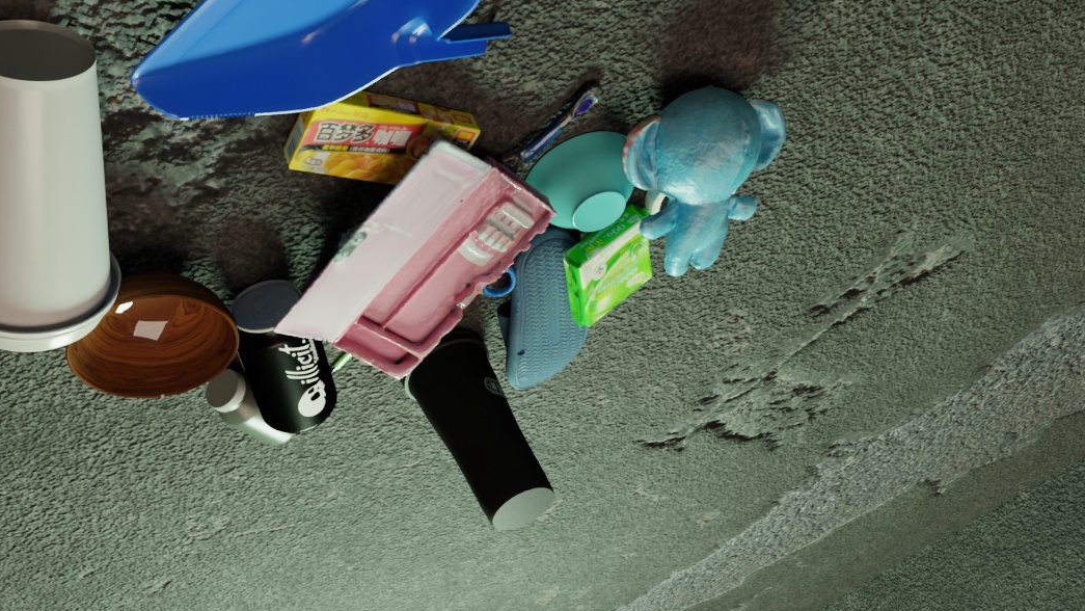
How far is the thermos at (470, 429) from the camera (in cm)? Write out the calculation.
Opposite edges: (435, 348), (541, 515)
Actual size parallel to the image plane ≈ 21.4 cm
Size in the image = √((541 − 435)² + (515 − 348)²) = 198 px
Focal length ≈ 950 px
Depth = focal length × actual size ÷ size in the image = 950 × 21.4 ÷ 198 = 102.7 cm
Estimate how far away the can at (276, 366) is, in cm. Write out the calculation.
Opposite edges: (250, 286), (312, 428)
Actual size parallel to the image plane ≈ 15.2 cm
Size in the image = √((312 − 250)² + (428 − 286)²) = 155 px
Depth = focal length × actual size ÷ size in the image = 950 × 15.2 ÷ 155 = 93.2 cm
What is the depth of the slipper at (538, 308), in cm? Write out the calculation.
Opposite edges: (532, 240), (549, 379)
Actual size parallel to the image plane ≈ 15.1 cm
Size in the image = √((549 − 532)² + (379 − 240)²) = 140 px
Depth = focal length × actual size ÷ size in the image = 950 × 15.1 ÷ 140 = 102.5 cm
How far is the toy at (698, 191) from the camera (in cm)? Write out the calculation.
Opposite edges: (703, 87), (703, 269)
Actual size parallel to the image plane ≈ 17.0 cm
Size in the image = 269 − 87 = 182 px
Depth = focal length × actual size ÷ size in the image = 950 × 17.0 ÷ 182 = 88.7 cm
